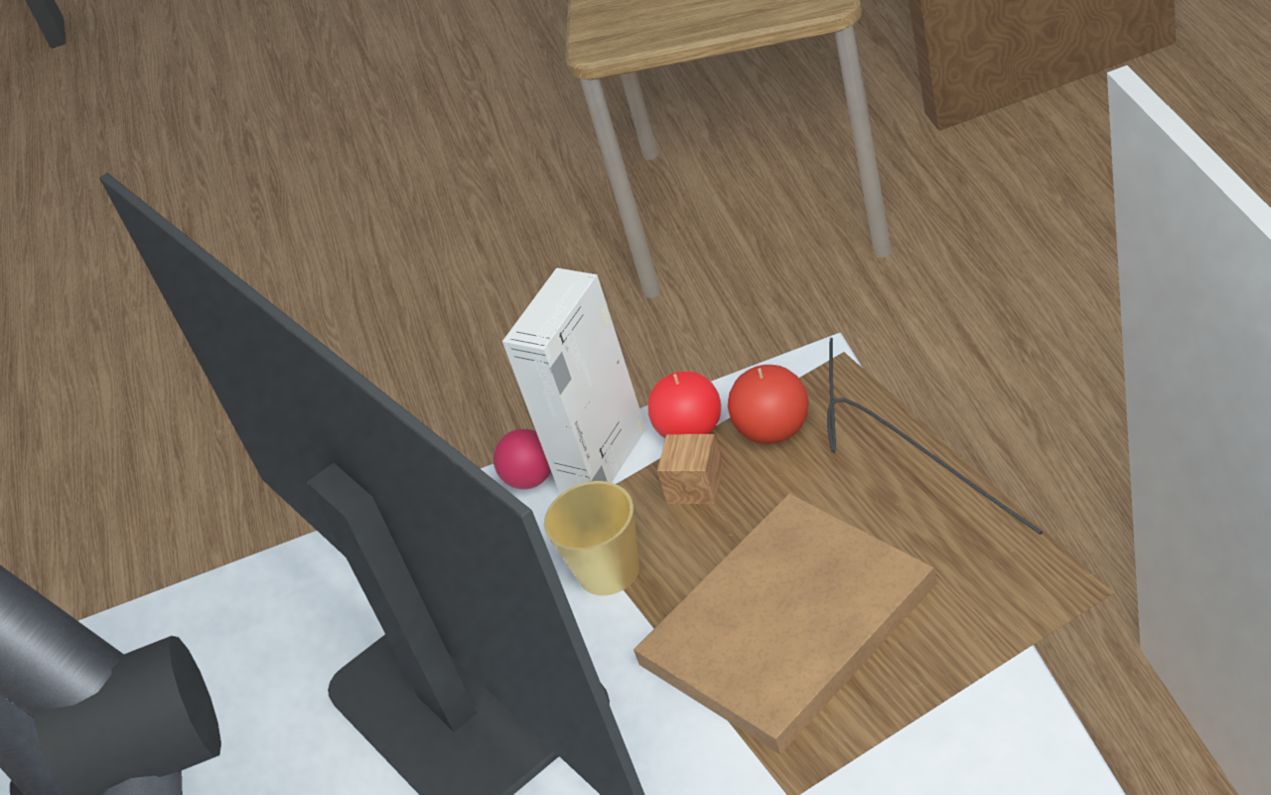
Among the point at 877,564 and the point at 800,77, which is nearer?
the point at 877,564

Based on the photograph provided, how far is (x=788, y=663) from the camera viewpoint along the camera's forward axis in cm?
143.9

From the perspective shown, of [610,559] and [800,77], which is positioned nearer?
[610,559]

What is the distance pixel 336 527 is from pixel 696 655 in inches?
12.57

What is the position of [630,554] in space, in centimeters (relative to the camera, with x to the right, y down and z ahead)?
(-0.5, 13.5, 154.1)

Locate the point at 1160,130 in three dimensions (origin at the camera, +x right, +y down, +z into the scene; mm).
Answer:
(462, -235, 1577)

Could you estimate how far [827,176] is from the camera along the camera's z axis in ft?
10.021

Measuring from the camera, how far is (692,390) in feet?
5.374

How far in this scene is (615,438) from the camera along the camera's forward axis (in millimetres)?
1652

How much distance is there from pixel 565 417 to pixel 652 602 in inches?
7.03

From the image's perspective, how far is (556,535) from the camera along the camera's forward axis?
1.553 meters

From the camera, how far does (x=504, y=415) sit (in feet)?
9.209

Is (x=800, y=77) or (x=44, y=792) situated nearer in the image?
(x=44, y=792)

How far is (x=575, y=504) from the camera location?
156.8cm

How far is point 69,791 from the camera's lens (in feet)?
3.594

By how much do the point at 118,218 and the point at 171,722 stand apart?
8.332ft

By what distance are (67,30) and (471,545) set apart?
3278 millimetres
